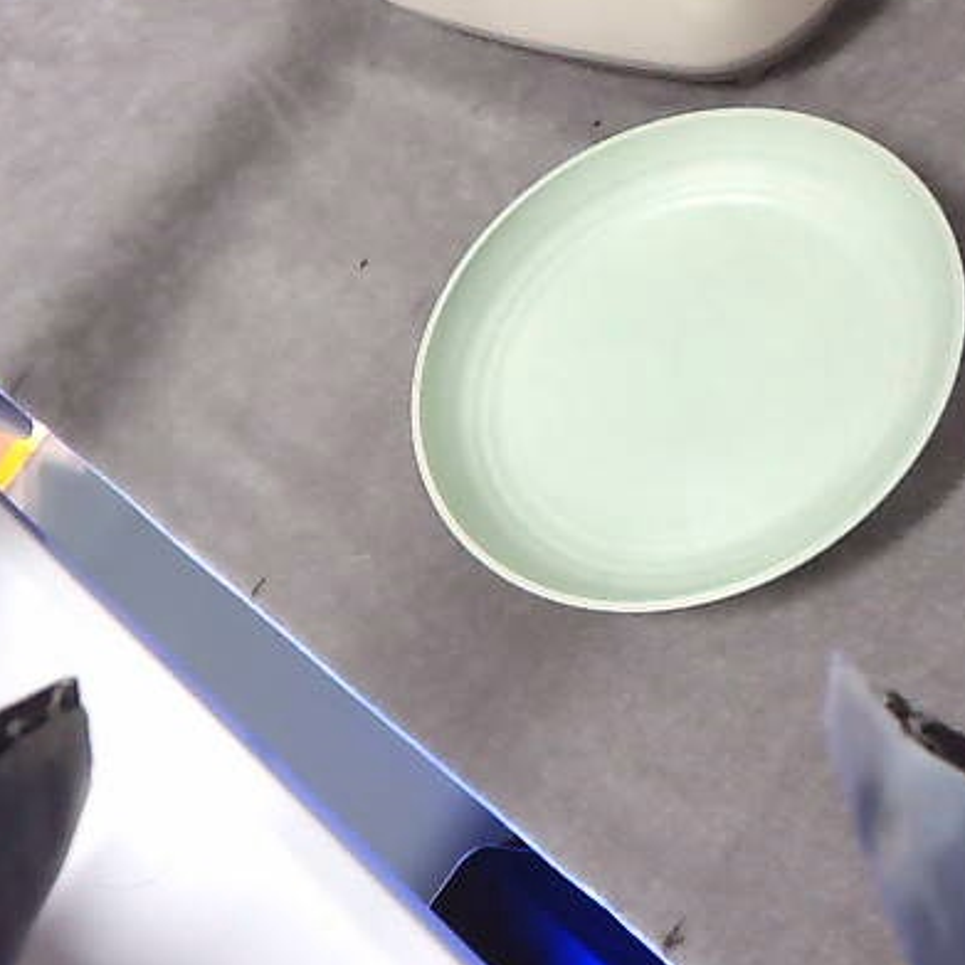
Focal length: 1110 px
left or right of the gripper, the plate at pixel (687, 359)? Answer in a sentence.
The lateral correction needed for the plate at pixel (687, 359) is to the right.
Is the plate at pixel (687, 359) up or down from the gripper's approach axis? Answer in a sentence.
To aim directly at the plate at pixel (687, 359), the end effector must shift, in its own frame, down.
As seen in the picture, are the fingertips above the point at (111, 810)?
Yes.
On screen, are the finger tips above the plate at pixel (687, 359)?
No.
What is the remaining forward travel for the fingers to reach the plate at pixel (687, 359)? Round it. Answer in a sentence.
In the pointing direction, the distance still to close between the jaws and the plate at pixel (687, 359) is 28cm.
